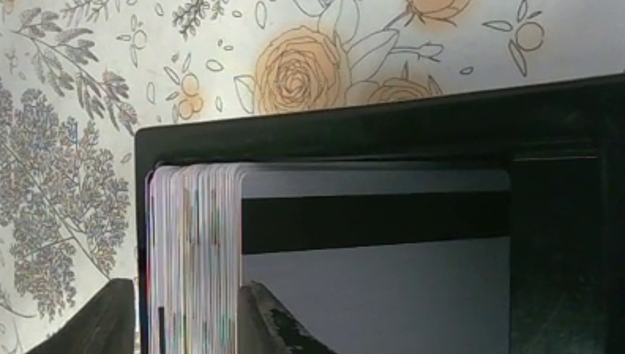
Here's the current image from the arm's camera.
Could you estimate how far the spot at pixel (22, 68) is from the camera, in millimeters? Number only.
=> 336
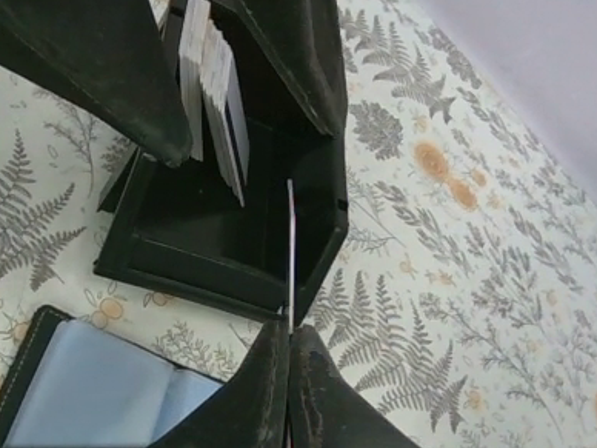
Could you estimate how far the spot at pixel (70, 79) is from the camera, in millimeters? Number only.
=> 169
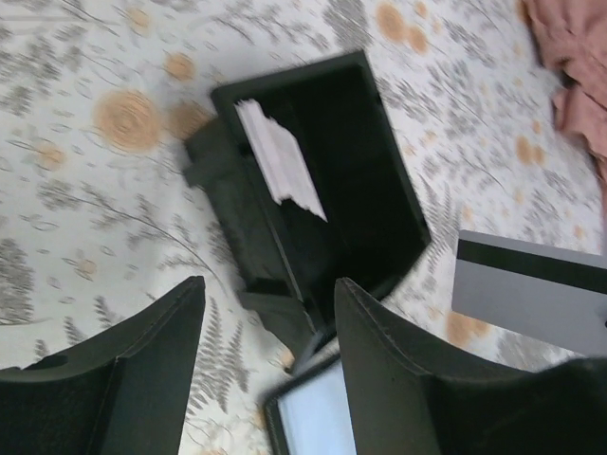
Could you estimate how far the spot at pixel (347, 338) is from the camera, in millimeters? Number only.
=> 122
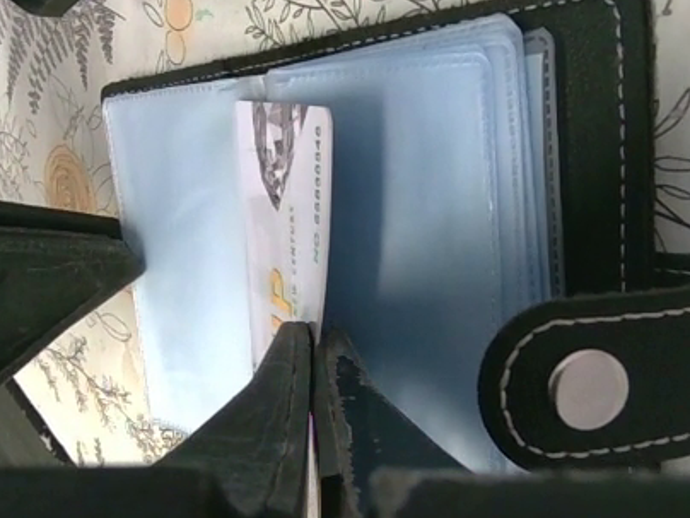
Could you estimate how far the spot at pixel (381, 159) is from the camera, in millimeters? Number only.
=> 143
